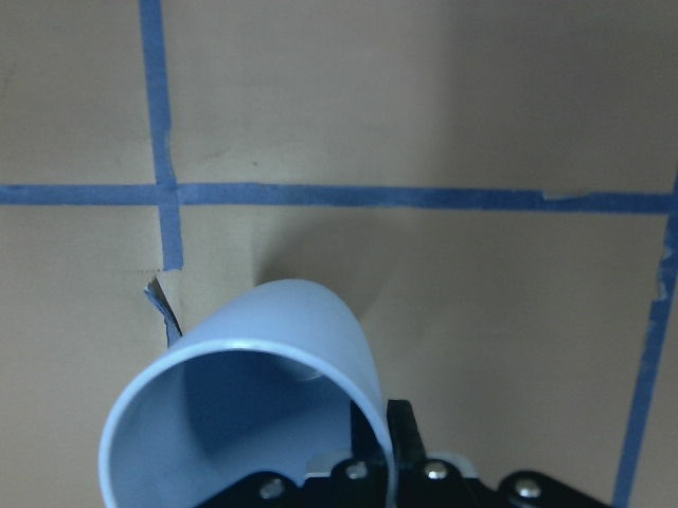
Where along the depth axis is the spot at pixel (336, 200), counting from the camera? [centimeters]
23.1 cm.
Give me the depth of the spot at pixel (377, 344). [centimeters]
24.8 cm.
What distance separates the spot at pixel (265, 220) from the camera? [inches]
9.2 in.
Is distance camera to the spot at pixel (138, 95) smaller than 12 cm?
No.
